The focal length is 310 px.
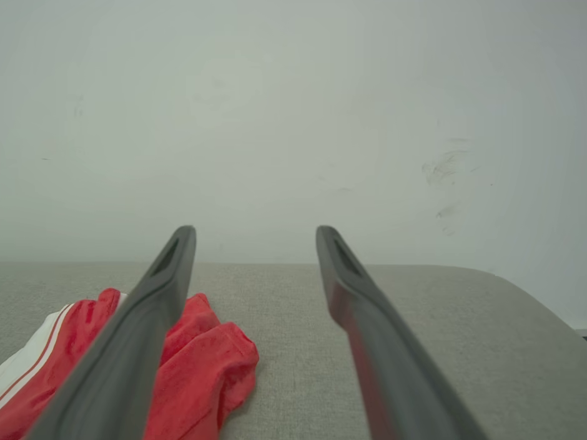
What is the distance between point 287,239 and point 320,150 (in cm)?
20.2

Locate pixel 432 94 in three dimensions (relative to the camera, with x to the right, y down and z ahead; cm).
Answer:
(25.2, -23.0, 58.5)

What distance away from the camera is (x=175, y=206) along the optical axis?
25.23 inches

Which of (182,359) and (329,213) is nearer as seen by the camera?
(182,359)

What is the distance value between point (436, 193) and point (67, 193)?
0.795m

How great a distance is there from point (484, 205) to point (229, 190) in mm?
519

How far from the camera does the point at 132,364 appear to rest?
0.060 m

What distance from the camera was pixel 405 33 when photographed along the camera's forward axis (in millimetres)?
552

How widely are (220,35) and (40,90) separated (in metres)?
0.396

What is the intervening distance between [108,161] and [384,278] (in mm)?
584

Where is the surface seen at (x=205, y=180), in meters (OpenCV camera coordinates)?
(-0.185, -0.085, 0.624)

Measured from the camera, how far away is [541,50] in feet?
1.855

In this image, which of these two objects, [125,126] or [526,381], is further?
[125,126]

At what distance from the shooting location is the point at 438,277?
0.466 metres

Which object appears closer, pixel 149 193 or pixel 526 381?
pixel 526 381

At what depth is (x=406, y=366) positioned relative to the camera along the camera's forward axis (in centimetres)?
6.5

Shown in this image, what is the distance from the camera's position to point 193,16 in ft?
1.738

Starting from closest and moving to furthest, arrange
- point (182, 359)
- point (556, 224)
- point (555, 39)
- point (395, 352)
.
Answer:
point (395, 352) < point (182, 359) < point (555, 39) < point (556, 224)

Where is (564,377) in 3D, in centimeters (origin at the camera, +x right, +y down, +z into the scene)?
(24.9, 14.5, 29.9)

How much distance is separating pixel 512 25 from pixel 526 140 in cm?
20.4

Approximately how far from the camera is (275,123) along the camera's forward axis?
592mm

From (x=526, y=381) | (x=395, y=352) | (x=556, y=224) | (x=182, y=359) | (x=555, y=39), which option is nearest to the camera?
(x=395, y=352)

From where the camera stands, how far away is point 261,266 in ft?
1.597
